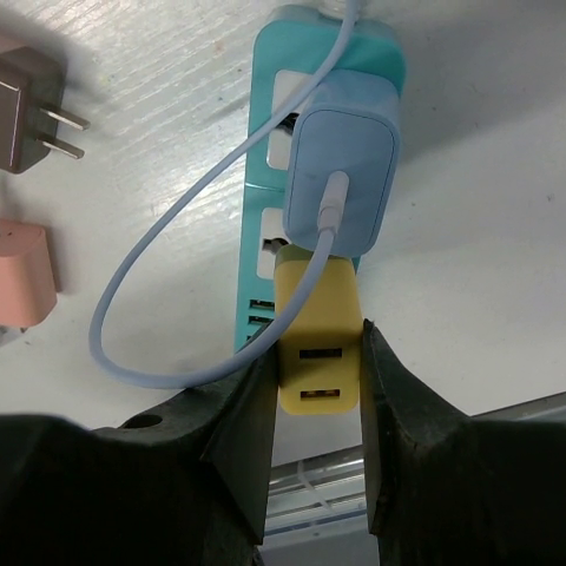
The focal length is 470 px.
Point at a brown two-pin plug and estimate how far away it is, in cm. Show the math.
Position in the image: (6, 85)
Edges: (19, 40), (19, 172)
Size in the image = 172 - 40 = 132 px
Real size ≈ 4.6 cm
Distance = focal length · real size / size in the image = 470 · 4.6 / 132 = 16.4 cm
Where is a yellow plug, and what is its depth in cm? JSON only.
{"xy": [321, 347], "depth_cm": 13.6}
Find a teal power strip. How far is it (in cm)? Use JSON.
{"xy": [293, 46], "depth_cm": 14.0}
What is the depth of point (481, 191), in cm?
20.2
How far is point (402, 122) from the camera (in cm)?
18.4
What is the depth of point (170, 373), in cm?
27.2
